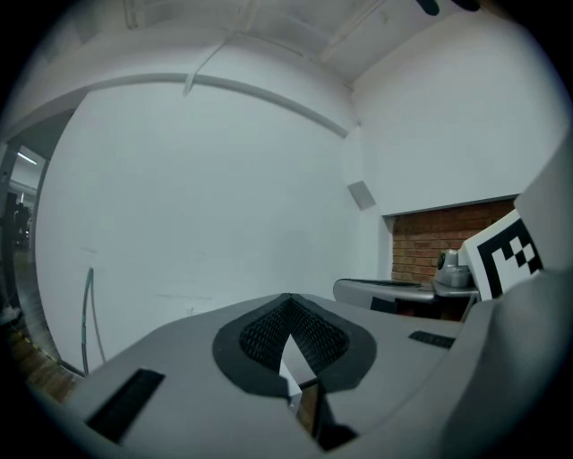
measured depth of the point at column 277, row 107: 75.3 centimetres
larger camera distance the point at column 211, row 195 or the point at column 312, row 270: the point at column 312, row 270
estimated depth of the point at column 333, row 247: 84.1 centimetres
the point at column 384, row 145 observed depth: 84.3 centimetres
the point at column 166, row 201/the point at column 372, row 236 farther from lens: the point at column 372, row 236
